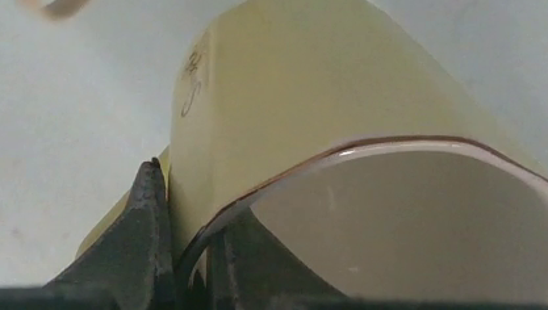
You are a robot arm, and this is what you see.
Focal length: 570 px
Query: Report the point-to-point distance between the point at (376, 191) and the point at (15, 51). [cm] Use a full sentence.
Result: Taking depth into account, the point at (376, 191) and the point at (15, 51) are 37.0cm apart.
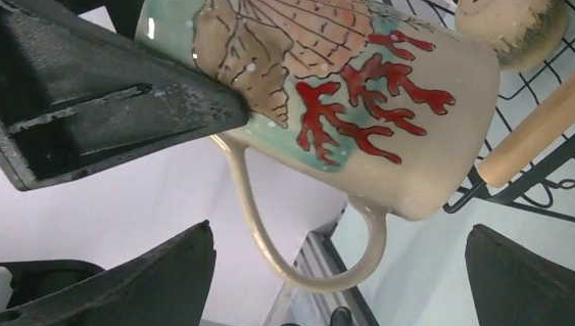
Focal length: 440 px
Query: Report the point-to-point distance between the point at (526, 85) and the point at (213, 293). [cm] Use a full sentence.
Result: Taking depth into account, the point at (526, 85) and the point at (213, 293) are 66.8cm apart.
